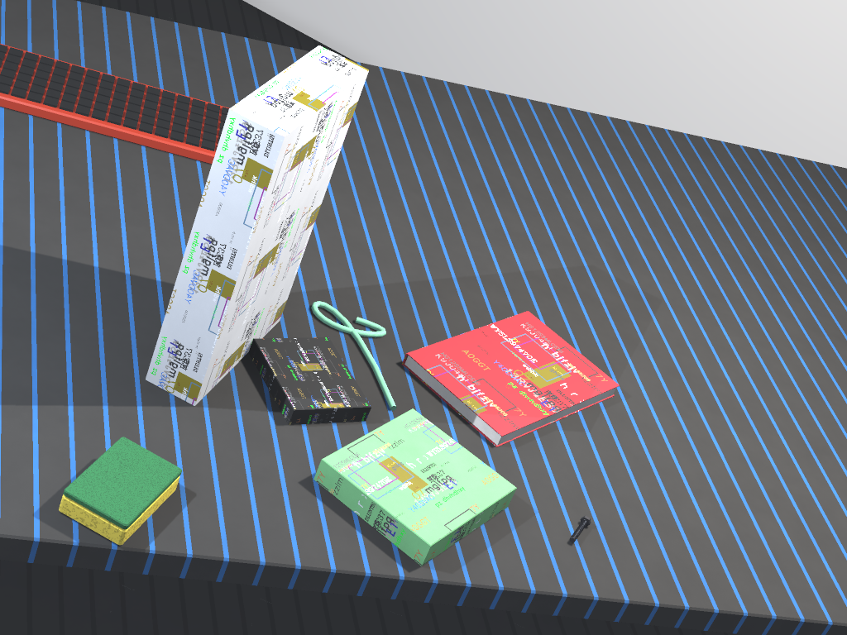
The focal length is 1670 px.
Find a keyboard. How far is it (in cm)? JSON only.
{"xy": [109, 105], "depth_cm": 200.5}
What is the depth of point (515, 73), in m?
3.93
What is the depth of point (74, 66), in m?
2.05
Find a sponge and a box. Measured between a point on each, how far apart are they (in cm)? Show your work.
Sponge: pixel (120, 490), depth ≈ 145.0 cm
Box: pixel (415, 485), depth ≈ 159.0 cm
Gap across the image ≈ 25.6 cm
Depth gap = 159.0 − 145.0 = 14.0 cm
Distance = √(gap across the image² + depth gap²) = √(25.6² + 14.0²) = 29.2 cm
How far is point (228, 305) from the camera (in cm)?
155.4
